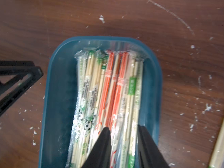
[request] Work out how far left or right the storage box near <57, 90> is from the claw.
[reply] left: 4.3 inches
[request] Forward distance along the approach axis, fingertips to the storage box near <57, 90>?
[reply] 3.8 inches
